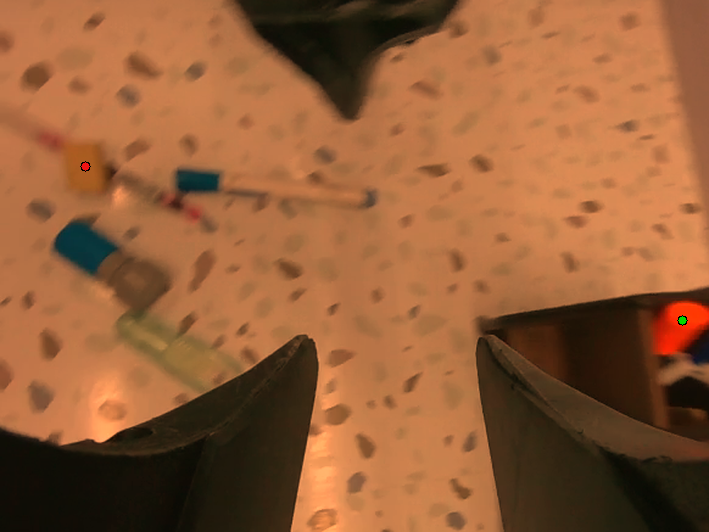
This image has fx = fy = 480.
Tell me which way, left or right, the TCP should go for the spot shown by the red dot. left
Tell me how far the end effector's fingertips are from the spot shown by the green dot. approximately 20.0 centimeters
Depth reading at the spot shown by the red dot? approximately 30.8 centimeters
